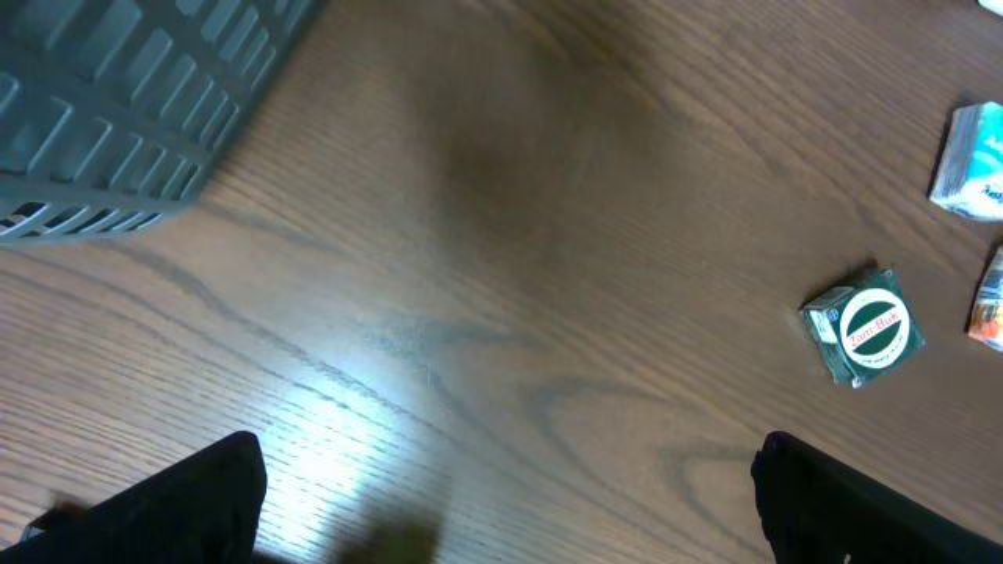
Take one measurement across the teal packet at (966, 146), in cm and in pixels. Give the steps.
Actual size: about 8.0 cm
Edge pixels: (966, 108), (966, 216)
Size in pixels = 216 - 108 = 108 px
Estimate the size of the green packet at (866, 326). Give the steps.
Actual size: about 6.8 cm
Edge pixels: (820, 350), (907, 307)
Size in pixels = sqrt((907 - 820)^2 + (350 - 307)^2) = 97 px
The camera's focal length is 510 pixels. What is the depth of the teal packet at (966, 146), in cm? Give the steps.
Distance = focal length * actual size / size in pixels = 510 * 8.0 / 108 = 37.8 cm
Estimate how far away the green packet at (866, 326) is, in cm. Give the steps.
Distance = focal length * actual size / size in pixels = 510 * 6.8 / 97 = 35.8 cm
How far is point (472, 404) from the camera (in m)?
0.34
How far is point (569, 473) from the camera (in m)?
0.35
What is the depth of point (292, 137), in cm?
31.5
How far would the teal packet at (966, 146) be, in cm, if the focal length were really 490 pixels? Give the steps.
Distance = focal length * actual size / size in pixels = 490 * 8.0 / 108 = 36.3 cm
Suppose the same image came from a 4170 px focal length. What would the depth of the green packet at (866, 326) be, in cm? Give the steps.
Distance = focal length * actual size / size in pixels = 4170 * 6.8 / 97 = 292.3 cm
